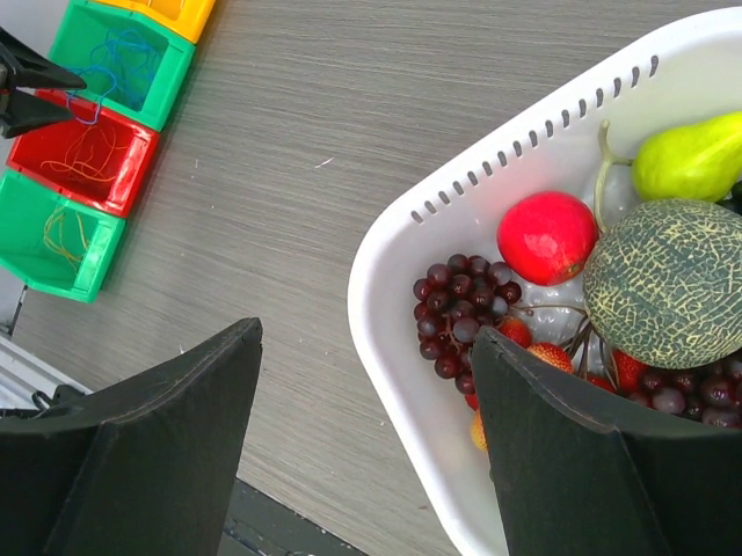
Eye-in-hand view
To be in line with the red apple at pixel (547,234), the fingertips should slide 13.9 cm right.
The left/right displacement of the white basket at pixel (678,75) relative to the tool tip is 20.1 cm right.
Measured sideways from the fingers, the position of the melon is 18.5 cm right.
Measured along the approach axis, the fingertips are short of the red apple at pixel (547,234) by 17.2 cm.
